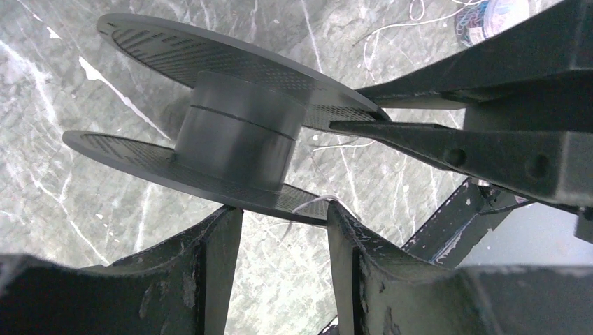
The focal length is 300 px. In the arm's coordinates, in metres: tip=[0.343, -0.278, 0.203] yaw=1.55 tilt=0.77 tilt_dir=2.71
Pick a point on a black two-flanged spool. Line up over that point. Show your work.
Black two-flanged spool: at (260, 95)
Going straight down, the gripper lands at: (283, 204)
Offset right in the image ~ -0.004 m
Offset up in the image ~ 0.053 m
Image right, in the arm's axes = (cos(yaw), sin(yaw)) = (cos(1.55), sin(1.55)) = (0.021, 1.000)
Image up, in the arm's axes = (-sin(yaw), cos(yaw)) = (-1.000, 0.021)
Move = offset right * image right + offset up * image up = -0.004 * (0.021, 1.000) + 0.053 * (-1.000, 0.021) = (-0.053, -0.003) m
Goal = tip + move = (0.343, -0.278) + (-0.053, -0.003) = (0.290, -0.281) m
Length of the move = sqrt((-0.053)**2 + (-0.003)**2) = 0.053 m
Lined up already (within 0.02 m)? 0.053 >= 0.02, so no
